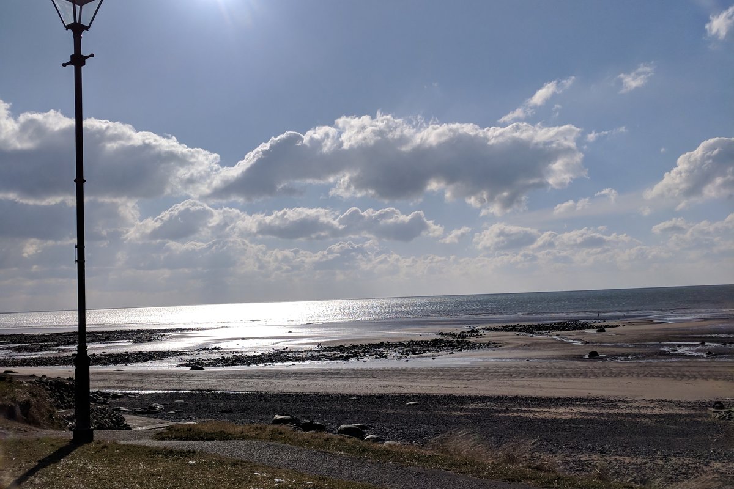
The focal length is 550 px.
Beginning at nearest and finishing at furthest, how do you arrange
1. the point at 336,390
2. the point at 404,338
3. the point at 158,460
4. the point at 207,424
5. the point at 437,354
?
1. the point at 158,460
2. the point at 207,424
3. the point at 336,390
4. the point at 437,354
5. the point at 404,338

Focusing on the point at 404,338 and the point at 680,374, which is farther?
the point at 404,338

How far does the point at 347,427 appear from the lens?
17.1 meters

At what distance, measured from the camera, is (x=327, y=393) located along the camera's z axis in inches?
1095

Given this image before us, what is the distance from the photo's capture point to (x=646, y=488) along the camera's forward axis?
10750 millimetres

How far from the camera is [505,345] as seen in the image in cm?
5391

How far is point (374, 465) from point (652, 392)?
19698 millimetres

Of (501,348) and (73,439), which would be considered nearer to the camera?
(73,439)

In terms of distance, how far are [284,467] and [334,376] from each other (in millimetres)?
25340

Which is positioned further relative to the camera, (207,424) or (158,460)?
(207,424)

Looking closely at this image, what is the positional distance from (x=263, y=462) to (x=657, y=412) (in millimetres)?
16374

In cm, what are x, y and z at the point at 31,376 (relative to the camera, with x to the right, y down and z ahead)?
(-1291, 507, 2120)

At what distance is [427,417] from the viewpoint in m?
20.5

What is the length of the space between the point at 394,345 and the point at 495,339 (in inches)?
468

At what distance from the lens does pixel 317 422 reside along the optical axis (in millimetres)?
20047

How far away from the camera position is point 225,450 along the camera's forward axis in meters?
11.3

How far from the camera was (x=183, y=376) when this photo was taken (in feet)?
122

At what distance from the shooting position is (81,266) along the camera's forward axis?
1141cm

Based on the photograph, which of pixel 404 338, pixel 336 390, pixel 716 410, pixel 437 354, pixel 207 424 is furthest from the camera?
pixel 404 338

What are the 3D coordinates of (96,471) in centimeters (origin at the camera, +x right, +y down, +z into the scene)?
(-438, 368, 893)

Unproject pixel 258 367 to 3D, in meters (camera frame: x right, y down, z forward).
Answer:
(-8.39, 9.48, 42.59)

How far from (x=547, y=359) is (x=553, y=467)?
28.9m

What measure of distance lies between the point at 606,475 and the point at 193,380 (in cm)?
2841
